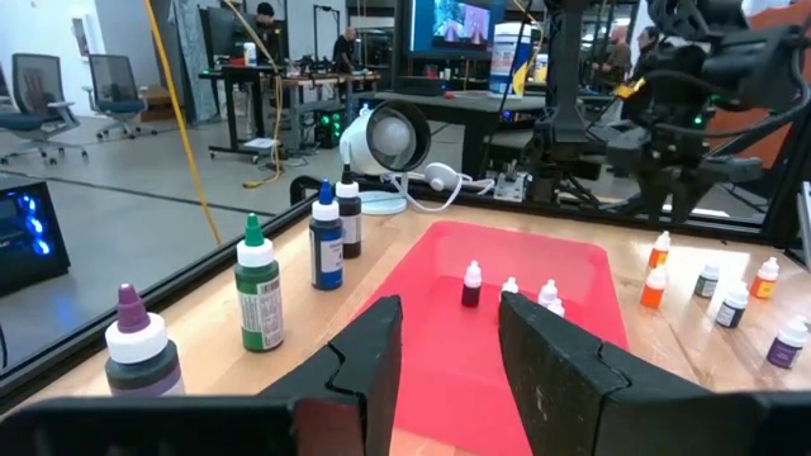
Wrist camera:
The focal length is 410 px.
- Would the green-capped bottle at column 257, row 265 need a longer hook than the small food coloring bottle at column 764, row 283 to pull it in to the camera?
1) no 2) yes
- 1)
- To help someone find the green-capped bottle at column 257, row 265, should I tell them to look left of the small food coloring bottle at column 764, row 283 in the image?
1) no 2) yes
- 2)
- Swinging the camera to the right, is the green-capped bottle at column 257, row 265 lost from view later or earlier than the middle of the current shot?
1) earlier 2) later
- 1)
